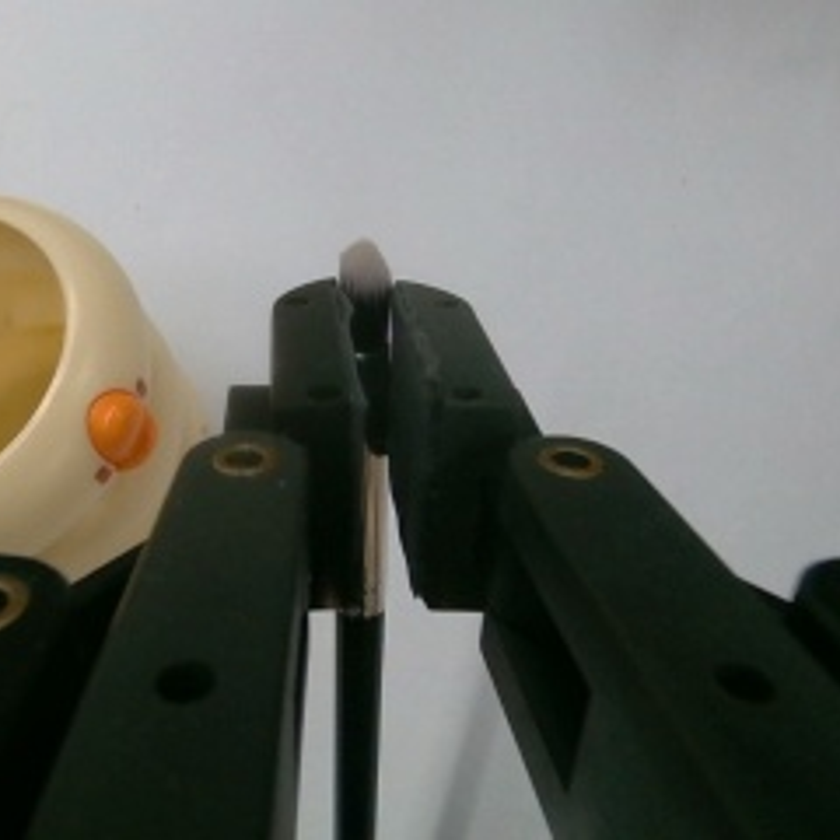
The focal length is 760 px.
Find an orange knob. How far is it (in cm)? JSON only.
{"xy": [120, 428], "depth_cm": 17.3}
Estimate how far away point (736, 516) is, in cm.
23.8
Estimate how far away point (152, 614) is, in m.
0.060
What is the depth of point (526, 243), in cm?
28.4
